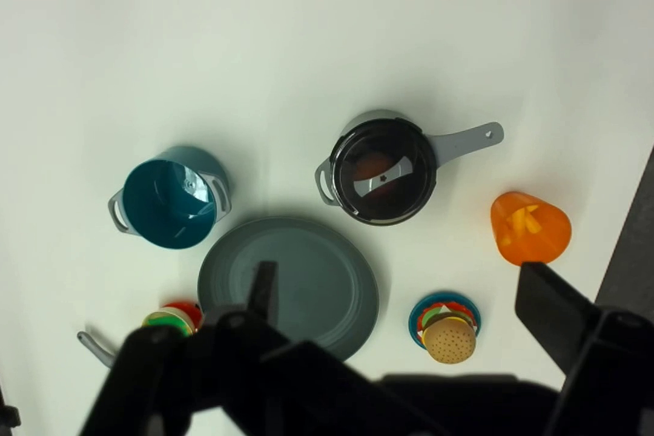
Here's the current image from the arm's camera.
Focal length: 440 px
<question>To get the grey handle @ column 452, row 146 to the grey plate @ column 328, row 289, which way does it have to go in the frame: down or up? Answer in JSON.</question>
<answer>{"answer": "down"}</answer>
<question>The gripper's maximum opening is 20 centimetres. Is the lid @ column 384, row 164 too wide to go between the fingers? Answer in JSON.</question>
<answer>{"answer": false}</answer>
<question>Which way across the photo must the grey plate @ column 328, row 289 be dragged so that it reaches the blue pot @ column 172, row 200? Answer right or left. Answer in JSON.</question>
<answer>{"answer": "left"}</answer>
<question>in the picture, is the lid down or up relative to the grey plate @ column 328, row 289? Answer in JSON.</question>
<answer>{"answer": "up"}</answer>
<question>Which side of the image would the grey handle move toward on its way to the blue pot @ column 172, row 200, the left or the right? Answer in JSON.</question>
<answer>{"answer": "left"}</answer>
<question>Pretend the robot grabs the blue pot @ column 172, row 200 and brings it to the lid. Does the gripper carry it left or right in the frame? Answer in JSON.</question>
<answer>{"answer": "right"}</answer>
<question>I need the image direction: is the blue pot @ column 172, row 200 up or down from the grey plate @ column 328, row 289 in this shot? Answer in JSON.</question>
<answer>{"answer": "up"}</answer>
